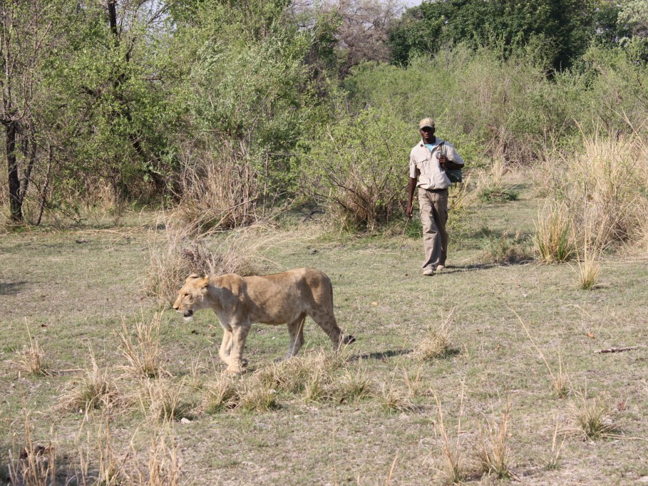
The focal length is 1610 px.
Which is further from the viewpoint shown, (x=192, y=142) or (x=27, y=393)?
(x=192, y=142)

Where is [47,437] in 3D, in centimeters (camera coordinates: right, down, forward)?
(-179, 126, 1040)

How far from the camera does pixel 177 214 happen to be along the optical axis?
3019 cm

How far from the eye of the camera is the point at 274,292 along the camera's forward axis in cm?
1287

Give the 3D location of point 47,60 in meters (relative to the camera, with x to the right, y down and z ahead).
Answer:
(-5.44, -3.59, 31.67)

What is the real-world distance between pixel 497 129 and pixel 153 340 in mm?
37473

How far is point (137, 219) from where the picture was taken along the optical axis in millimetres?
33123

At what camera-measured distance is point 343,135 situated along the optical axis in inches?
1118

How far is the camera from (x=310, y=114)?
35909 mm

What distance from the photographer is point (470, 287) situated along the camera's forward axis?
19.0 metres

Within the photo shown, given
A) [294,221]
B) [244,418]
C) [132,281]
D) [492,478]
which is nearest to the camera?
[492,478]

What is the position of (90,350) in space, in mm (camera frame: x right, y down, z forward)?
(-1955, 903, 13468)

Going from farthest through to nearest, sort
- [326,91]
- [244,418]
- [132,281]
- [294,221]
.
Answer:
1. [326,91]
2. [294,221]
3. [132,281]
4. [244,418]

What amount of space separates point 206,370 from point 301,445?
10.5 ft

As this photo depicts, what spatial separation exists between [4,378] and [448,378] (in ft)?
11.6

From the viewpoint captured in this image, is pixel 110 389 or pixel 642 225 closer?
pixel 110 389

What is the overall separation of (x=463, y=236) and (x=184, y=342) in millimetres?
12356

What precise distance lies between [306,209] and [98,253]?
375 inches

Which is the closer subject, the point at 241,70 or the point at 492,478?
the point at 492,478

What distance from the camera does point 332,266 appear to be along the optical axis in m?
22.9

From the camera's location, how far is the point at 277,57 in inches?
1509

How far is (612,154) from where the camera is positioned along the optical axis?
81.1 feet

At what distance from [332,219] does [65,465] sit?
18.8m
